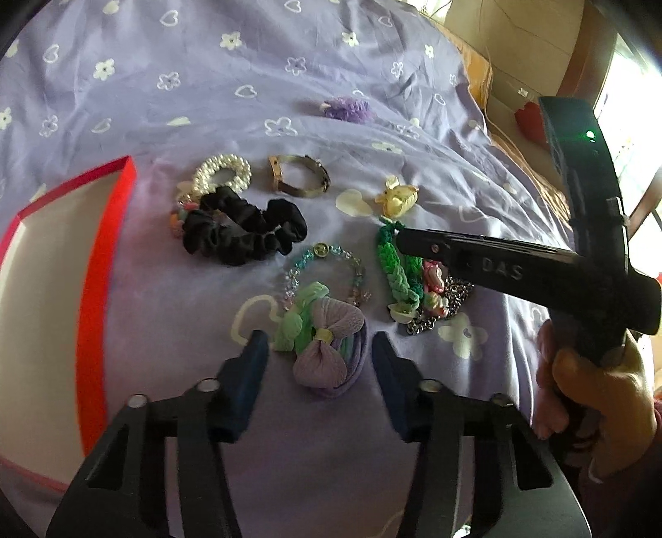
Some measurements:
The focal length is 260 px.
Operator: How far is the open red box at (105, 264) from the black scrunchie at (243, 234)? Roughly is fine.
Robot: 107 millimeters
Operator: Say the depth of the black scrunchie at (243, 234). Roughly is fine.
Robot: 165 millimeters
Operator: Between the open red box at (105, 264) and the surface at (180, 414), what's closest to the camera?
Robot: the surface at (180, 414)
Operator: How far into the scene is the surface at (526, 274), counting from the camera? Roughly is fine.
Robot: 76 millimeters
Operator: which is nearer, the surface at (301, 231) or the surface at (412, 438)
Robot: the surface at (412, 438)
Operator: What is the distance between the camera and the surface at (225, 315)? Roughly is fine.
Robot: 146 millimeters
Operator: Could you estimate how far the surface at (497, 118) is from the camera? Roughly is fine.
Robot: 764 millimeters
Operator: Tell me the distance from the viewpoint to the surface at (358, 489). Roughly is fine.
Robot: 91 millimeters
